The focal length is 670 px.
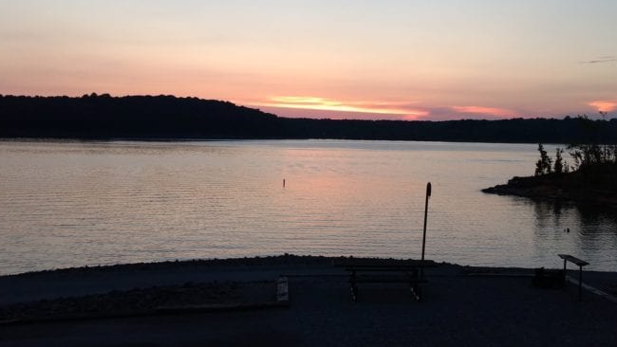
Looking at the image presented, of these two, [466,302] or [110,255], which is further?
[110,255]

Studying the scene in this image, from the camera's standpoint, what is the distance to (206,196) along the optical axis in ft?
218

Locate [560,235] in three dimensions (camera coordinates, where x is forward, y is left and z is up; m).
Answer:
(42.81, -16.45, -4.09)

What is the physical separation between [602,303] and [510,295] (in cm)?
200

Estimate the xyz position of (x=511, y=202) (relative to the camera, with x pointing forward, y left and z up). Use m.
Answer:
(67.42, -20.75, -3.01)

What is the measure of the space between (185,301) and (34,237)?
1064 inches

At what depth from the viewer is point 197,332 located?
12122 mm

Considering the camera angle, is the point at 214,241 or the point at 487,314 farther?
the point at 214,241

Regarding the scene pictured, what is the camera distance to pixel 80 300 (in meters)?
15.4

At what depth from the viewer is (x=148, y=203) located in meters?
59.1

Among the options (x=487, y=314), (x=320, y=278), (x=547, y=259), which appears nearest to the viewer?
(x=487, y=314)

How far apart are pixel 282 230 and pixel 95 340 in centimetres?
3219

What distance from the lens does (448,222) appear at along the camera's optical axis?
48.9 metres

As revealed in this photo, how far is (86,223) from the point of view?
149 ft

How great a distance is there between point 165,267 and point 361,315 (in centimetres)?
1182

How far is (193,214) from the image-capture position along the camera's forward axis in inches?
2040

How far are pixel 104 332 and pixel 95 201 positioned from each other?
1921 inches

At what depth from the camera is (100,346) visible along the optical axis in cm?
1140

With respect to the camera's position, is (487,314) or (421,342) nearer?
(421,342)

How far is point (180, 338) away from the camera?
11751mm

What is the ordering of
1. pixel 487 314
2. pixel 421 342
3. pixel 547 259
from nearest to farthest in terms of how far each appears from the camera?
1. pixel 421 342
2. pixel 487 314
3. pixel 547 259

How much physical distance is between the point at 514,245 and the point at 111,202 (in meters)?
35.1

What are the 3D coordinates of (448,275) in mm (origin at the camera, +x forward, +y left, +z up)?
(17783, -3734, -2720)
